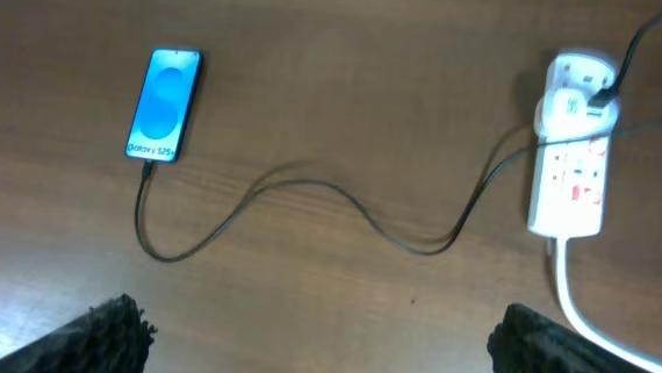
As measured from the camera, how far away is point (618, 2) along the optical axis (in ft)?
1.541

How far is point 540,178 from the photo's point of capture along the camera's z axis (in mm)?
412

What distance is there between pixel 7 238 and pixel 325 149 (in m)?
0.441

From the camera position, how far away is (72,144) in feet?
1.673

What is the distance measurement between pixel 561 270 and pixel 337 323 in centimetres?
24.6

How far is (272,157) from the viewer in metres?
0.474

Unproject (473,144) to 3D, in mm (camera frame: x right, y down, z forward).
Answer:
(169, -50, 451)

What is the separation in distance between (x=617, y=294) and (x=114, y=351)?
0.480 m

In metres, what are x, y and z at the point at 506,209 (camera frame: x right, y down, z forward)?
(0.199, 0.026, 0.431)

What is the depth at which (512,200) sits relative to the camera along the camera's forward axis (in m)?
0.433

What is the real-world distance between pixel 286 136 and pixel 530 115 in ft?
0.972

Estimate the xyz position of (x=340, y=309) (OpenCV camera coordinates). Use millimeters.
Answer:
(11, 139, 427)

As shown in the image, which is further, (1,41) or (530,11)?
(1,41)

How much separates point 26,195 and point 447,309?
0.564 m

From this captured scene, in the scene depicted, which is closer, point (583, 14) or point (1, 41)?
point (583, 14)

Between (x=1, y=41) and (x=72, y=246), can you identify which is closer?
(x=72, y=246)

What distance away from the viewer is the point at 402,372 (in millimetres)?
407

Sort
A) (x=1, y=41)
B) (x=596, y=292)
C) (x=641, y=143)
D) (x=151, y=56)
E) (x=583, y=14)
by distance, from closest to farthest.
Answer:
1. (x=596, y=292)
2. (x=641, y=143)
3. (x=583, y=14)
4. (x=151, y=56)
5. (x=1, y=41)

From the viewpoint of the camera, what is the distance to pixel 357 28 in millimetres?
501

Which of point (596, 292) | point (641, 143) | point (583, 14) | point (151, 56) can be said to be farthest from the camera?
point (151, 56)

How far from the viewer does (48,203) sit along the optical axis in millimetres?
495

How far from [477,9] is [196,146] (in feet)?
1.337

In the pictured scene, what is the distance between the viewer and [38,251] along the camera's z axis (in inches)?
18.95
